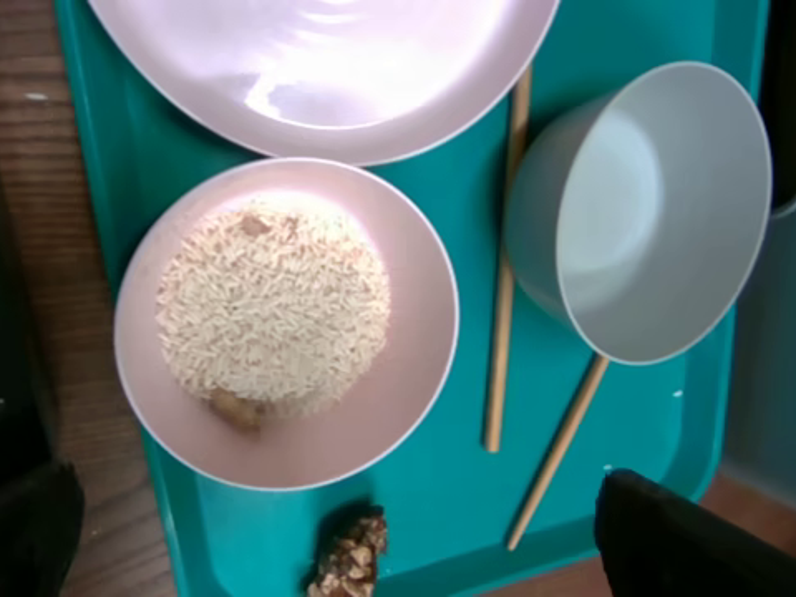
**i wonder if the bowl at 309,450 is wider than 200 millimetres**
Nope.

